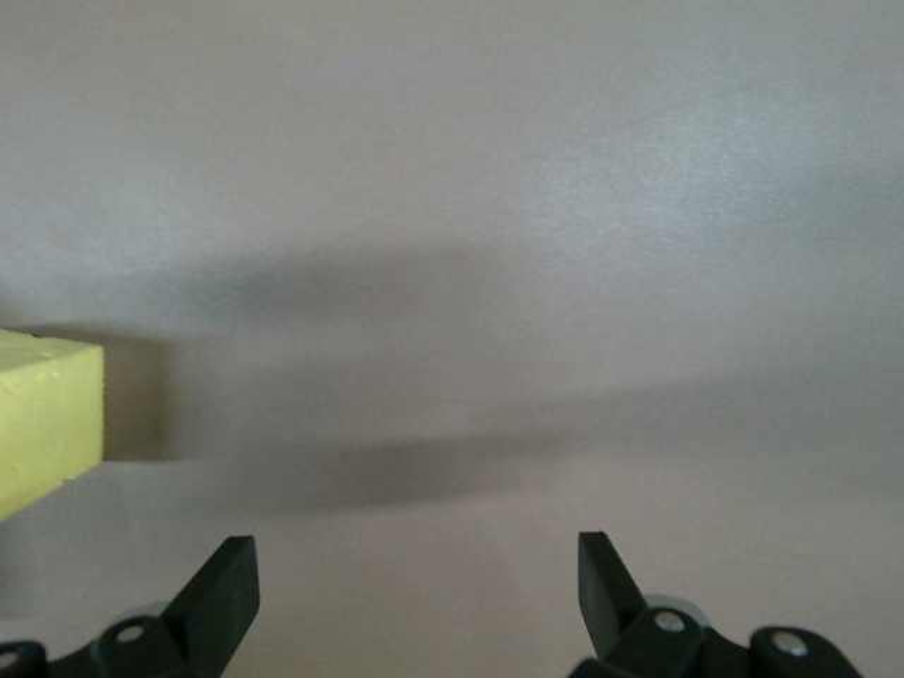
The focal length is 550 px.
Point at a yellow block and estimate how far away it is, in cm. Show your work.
Pixel: (51, 377)
Endpoints: (51, 338), (51, 490)
Apparent span = 490 - 338 = 152 px
Physical span ≈ 6.7 cm
Depth = focal length × physical span / apparent span = 550 × 6.7 / 152 = 24.2 cm
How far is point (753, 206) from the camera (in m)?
0.229
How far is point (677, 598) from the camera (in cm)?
26.2
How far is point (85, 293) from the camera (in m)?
0.248
